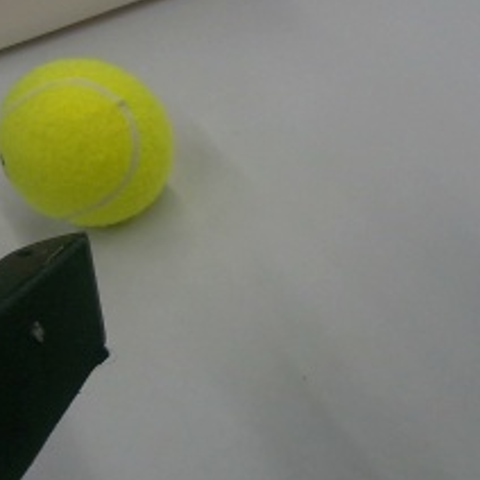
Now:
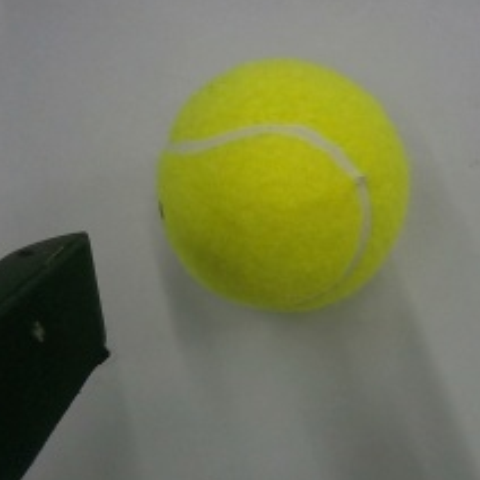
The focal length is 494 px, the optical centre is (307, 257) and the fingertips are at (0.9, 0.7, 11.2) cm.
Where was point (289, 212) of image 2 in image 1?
[78, 121]
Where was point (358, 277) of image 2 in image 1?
[145, 174]
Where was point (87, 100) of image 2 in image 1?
out of view
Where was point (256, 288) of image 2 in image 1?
[72, 183]
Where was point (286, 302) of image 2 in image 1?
[97, 194]
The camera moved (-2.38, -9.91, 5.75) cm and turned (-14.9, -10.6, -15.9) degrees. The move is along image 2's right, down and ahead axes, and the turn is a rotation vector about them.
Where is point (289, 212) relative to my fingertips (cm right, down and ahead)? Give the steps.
Match in image 1: (78, 121)
Lens distortion: small
Without the rotation = (78, 121) rotated by (14.9, 10.6, 15.9) degrees = (225, -68)
Disparity in y = -68 - 212 = -280 px
Pixels from centre = -68 - 257 = -325 px
Depth = (focal length * move down - pixels from centre * move ahead) / disparity = (494 * (-9.91) - (-325) * 5.75) / (-280) = (-4895.54 - (-1868.75)) / (-280) = -3026.79 / (-280) = 10.8 cm
Right of the camera = (x - centre x) * depth / focal length = (289 - 307) * 10.8 / 494 = -0.4 cm
Down from the camera = (y - centre y) * depth / focal length = (212 - 257) * 10.8 / 494 = -1.0 cm
From the fingertips = (right, down, depth) - fingertips = (-0.4, -1.0, 10.8) - (0.9, 0.7, 11.2) = (-1.3, -1.7, -0.4) cm
Is that point where the fingertips would close? maybe
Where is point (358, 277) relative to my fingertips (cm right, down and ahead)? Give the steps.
Match in image 1: (145, 174)
Lens distortion: small
Without the rotation = (145, 174) rotated by (14.9, 10.6, 15.9) degrees = (279, 8)
Disparity in y = 8 - 277 = -269 px
Pixels from centre = 8 - 257 = -249 px
Depth = (focal length * move down - pixels from centre * move ahead) / disparity = (494 * (-9.91) - (-249) * 5.75) / (-269) = (-4895.54 - (-1431.75)) / (-269) = -3463.79 / (-269) = 12.9 cm
Right of the camera = (x - centre x) * depth / focal length = (358 - 307) * 12.9 / 494 = 1.3 cm
Down from the camera = (y - centre y) * depth / focal length = (277 - 257) * 12.9 / 494 = 0.5 cm
From the fingertips = (right, down, depth) - fingertips = (1.3, 0.5, 12.9) - (0.9, 0.7, 11.2) = (0.4, -0.2, 1.7) cm
Is that point where the fingertips would close? no
